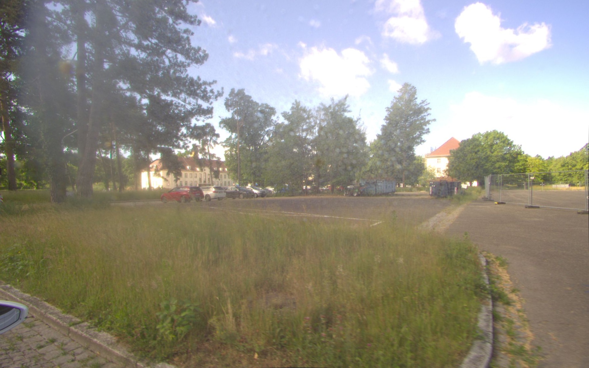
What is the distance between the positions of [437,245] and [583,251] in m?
3.80

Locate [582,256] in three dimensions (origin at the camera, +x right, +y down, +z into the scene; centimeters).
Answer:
(598, 133, 627)

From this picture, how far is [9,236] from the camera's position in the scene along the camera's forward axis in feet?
21.4

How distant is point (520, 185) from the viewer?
61.3 feet

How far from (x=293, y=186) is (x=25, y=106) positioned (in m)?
24.9

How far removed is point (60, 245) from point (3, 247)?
139 cm

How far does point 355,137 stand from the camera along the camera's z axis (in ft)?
114

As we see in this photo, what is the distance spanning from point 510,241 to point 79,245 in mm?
9673

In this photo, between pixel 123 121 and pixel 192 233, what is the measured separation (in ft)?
64.7

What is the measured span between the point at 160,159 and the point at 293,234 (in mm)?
44398

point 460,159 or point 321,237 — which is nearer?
point 321,237

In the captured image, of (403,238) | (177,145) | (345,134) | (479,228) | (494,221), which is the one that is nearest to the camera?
(403,238)

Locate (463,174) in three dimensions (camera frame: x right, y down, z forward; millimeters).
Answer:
(37482, -3286, 67172)

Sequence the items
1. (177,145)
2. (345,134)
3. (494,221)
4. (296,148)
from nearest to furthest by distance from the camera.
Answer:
1. (494,221)
2. (177,145)
3. (345,134)
4. (296,148)

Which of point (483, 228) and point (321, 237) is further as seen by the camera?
point (483, 228)

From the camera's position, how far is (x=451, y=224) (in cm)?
1160

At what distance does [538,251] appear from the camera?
22.1 ft

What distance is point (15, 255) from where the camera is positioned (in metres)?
5.64

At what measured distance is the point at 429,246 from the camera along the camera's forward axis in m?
6.17

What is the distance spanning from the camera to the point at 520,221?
1164 cm

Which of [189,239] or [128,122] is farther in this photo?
[128,122]

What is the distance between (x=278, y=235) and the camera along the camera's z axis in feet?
19.0

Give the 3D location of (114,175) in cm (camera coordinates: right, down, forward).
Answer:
(-4065, -313, 6780)
